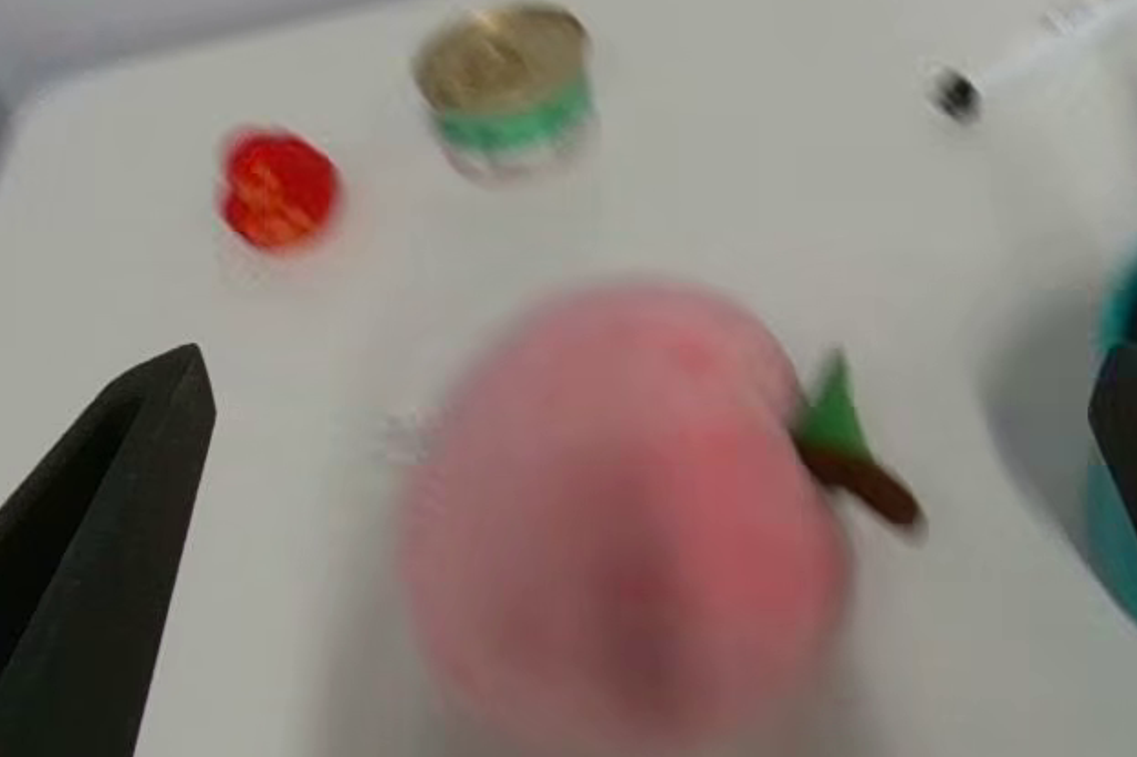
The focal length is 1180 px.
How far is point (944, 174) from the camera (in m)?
0.399
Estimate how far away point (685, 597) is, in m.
0.229
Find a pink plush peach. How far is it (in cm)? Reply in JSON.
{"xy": [626, 504], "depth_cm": 23.2}
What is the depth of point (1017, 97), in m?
0.419
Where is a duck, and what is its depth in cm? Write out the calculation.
Position in the image: (280, 186)
Edges: (275, 253), (286, 131)
Apparent size = √((286 − 275)² + (253 − 131)²) = 122 px
Physical size ≈ 4.5 cm
Distance = focal length × physical size ÷ apparent size = 1180 × 4.5 ÷ 122 = 43.5 cm
